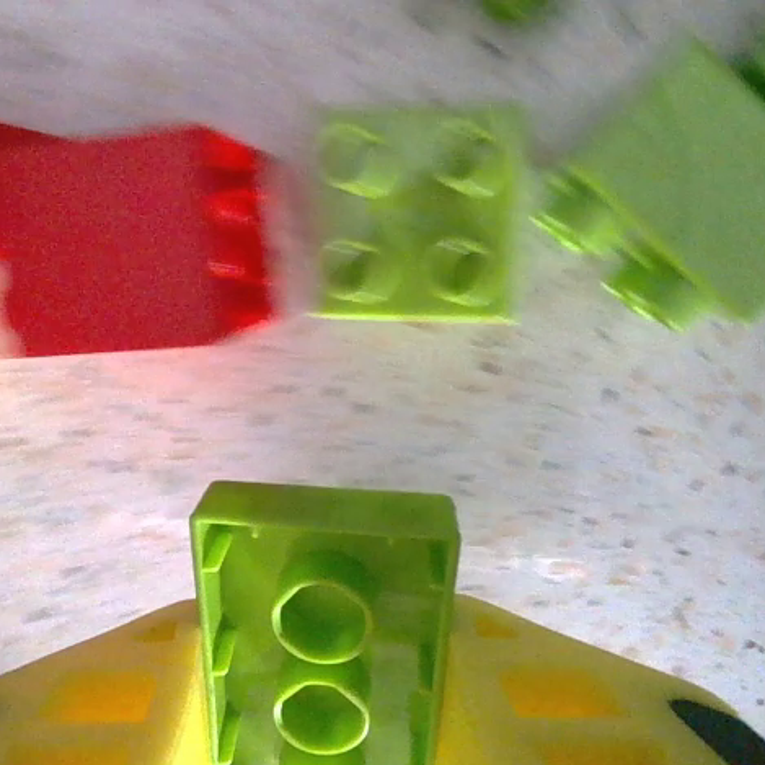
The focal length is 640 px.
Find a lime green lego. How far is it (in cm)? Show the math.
Position in the image: (325, 586)
Edges: (203, 632), (447, 632)
Apparent size = 447 - 203 = 244 px
Real size ≈ 2.9 cm
Depth = focal length · real size / apparent size = 640 · 2.9 / 244 = 7.6 cm
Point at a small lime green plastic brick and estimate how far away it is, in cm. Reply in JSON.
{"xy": [710, 196], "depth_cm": 7.7}
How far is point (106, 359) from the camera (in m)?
0.133
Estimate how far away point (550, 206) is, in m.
0.088
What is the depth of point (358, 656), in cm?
7.9
